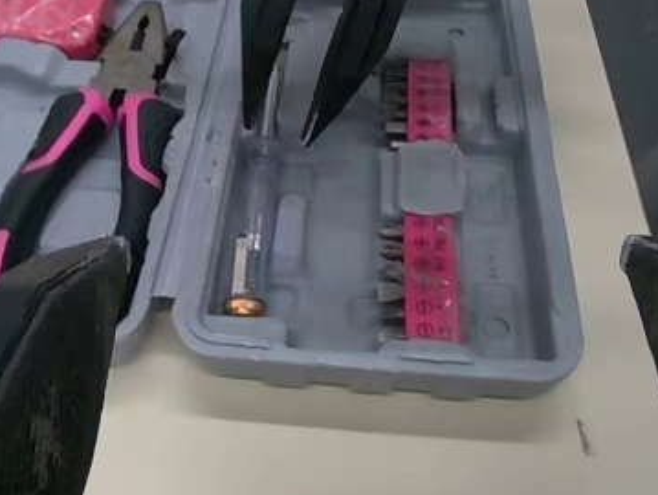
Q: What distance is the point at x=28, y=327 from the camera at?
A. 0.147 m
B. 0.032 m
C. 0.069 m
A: C. 0.069 m
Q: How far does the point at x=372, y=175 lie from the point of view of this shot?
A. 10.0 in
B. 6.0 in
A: A. 10.0 in
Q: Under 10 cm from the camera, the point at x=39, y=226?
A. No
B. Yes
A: A. No
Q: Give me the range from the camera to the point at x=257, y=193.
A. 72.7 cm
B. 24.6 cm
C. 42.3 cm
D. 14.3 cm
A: B. 24.6 cm
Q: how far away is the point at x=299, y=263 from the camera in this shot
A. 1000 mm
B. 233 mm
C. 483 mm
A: B. 233 mm
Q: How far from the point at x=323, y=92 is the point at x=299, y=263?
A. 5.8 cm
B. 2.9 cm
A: A. 5.8 cm
